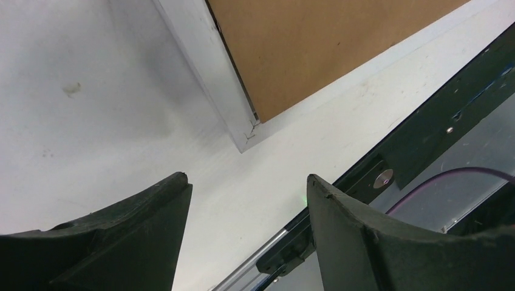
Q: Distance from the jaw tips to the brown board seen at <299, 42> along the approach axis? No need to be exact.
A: 6 cm
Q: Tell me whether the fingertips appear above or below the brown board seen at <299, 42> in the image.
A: below
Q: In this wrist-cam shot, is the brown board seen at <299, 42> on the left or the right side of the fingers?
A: right
